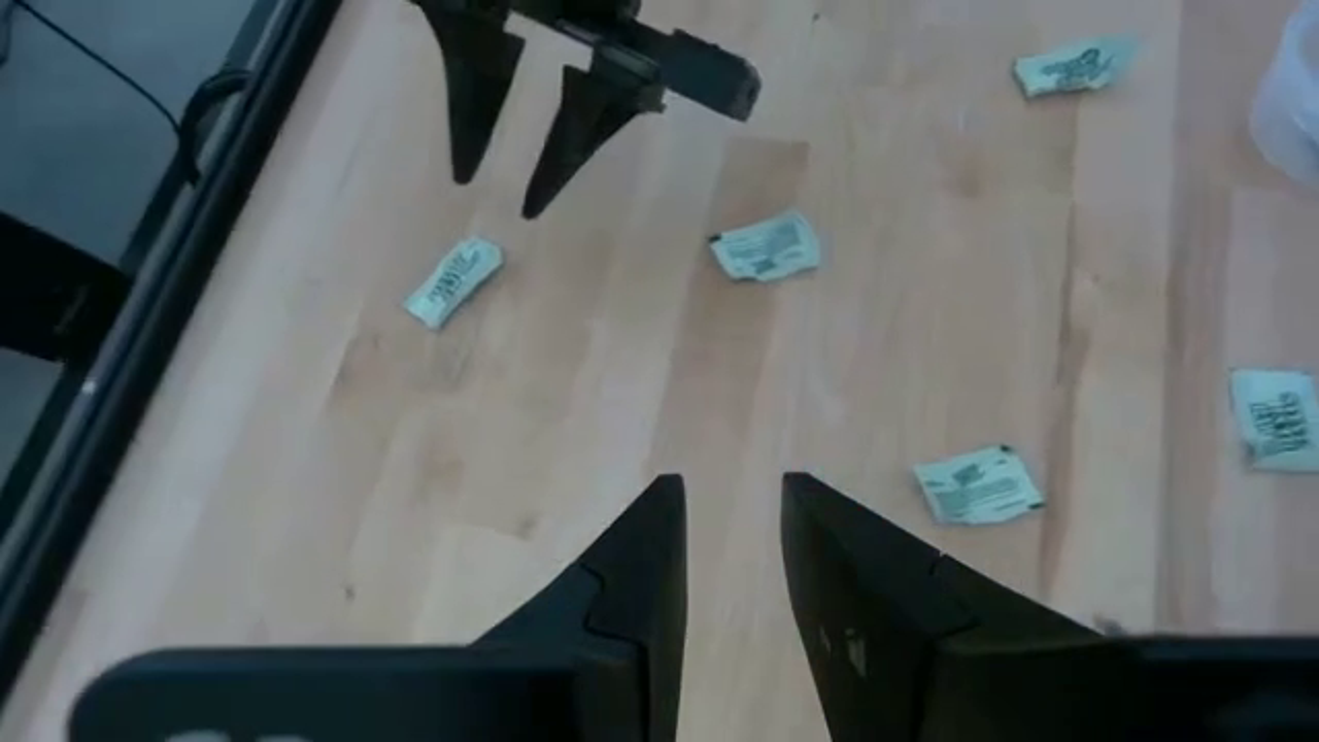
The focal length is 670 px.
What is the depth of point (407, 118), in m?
0.431
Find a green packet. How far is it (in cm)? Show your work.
Position in the image: (1083, 64)
Edge pixels: (1017, 77), (1133, 58)
Size in pixels = √((1133 - 1017)² + (77 - 58)²) = 118 px
True size ≈ 6.4 cm
Distance = focal length × true size / size in pixels = 670 × 6.4 / 118 = 36.3 cm
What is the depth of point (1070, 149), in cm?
35.7
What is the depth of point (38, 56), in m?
1.882
